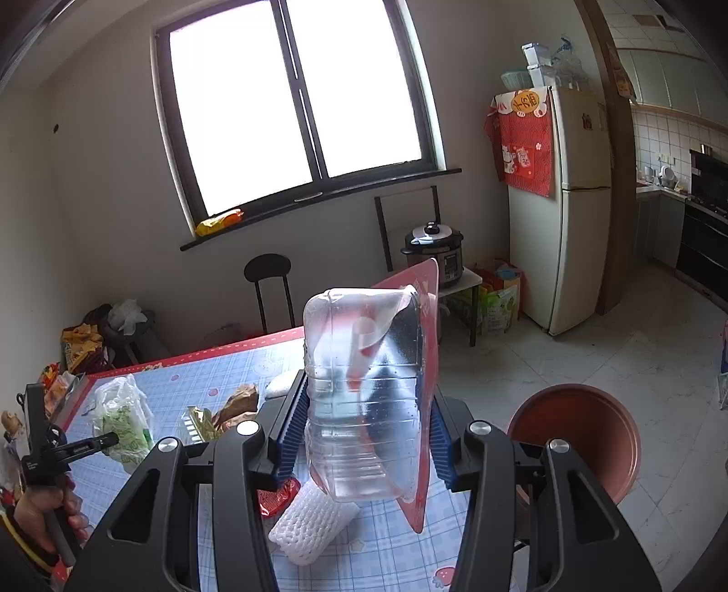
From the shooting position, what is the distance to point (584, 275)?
47.66 inches

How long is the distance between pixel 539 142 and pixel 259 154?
1.440 metres

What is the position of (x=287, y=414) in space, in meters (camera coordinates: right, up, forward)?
(-0.024, -0.036, 0.083)

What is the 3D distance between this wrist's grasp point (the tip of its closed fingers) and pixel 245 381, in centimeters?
52.3

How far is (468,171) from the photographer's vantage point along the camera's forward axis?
1444 mm

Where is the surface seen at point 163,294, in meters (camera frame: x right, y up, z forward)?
(-1.117, 0.046, 1.289)

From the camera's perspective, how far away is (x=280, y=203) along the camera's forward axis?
4.555 ft

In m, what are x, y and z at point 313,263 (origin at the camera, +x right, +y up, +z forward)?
(-0.262, 0.211, 1.473)

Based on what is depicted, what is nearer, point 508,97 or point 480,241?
point 508,97

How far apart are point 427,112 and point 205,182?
52.05 inches

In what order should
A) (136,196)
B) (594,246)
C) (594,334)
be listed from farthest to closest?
(594,334) > (594,246) > (136,196)

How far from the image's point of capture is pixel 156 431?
449mm

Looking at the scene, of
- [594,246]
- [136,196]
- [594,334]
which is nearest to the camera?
[136,196]

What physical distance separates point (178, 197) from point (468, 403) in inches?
68.95

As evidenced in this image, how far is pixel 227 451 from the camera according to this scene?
0.198ft

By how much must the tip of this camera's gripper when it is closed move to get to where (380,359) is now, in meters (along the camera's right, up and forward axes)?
(0.006, 0.015, -0.026)

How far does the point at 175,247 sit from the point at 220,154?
1.800 feet

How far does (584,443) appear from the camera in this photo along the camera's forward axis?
1.213 ft

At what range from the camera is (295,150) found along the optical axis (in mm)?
1323

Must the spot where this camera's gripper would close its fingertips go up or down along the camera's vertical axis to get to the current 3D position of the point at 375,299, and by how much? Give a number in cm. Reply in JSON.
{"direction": "up", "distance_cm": 3.8}

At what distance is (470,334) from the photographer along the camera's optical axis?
1502mm

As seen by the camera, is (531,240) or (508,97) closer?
(508,97)

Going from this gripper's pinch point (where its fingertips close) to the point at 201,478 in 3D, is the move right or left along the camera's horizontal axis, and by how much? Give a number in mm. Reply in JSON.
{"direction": "left", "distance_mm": 46}

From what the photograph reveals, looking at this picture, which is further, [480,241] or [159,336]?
[480,241]

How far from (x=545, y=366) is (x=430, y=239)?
3.019 feet

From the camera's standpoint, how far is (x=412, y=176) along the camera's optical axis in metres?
1.385

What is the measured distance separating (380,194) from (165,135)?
1.223m
